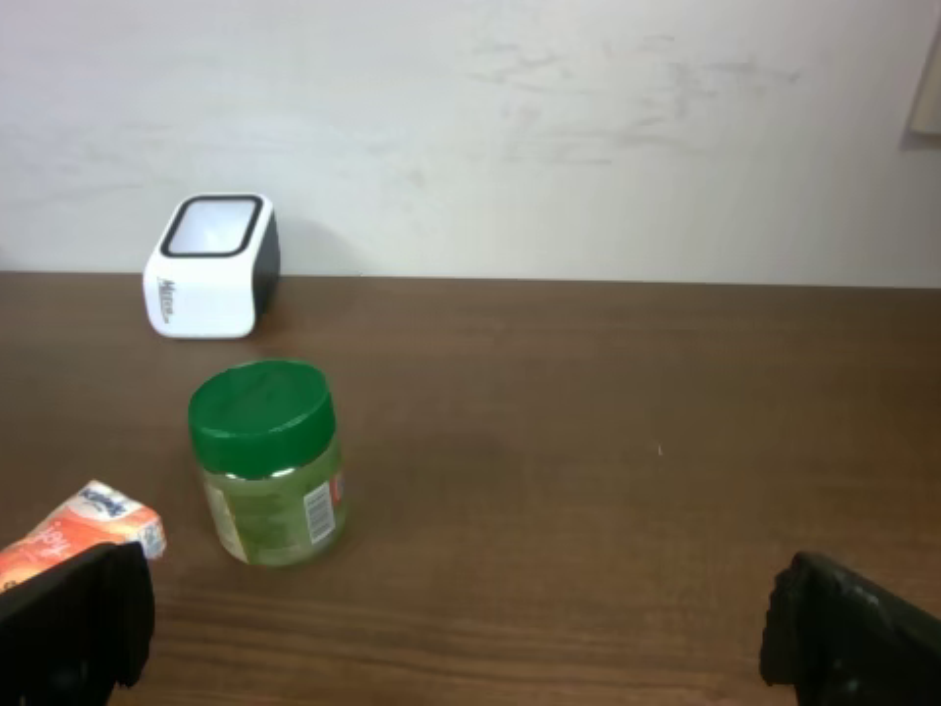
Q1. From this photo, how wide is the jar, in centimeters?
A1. 6 cm

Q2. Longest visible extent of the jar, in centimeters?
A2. 10 cm

